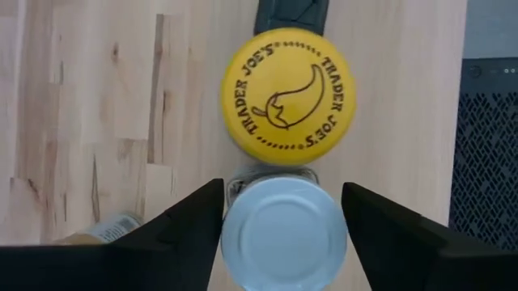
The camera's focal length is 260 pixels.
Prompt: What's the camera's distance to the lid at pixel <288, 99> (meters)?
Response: Around 0.090m.

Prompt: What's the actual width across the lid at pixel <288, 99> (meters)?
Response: Around 0.047m.

